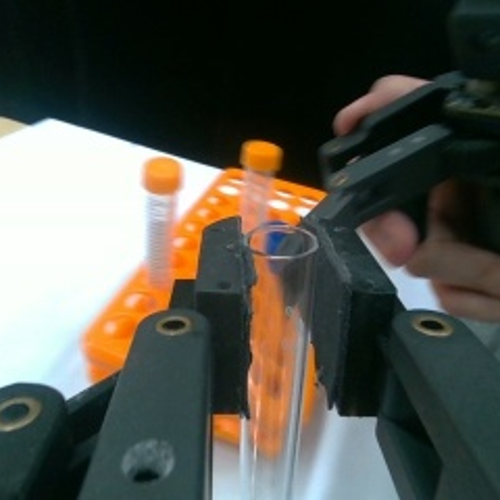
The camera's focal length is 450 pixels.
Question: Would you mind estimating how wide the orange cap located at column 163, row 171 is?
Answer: 18 mm

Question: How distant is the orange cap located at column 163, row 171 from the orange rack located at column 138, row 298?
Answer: 83 mm

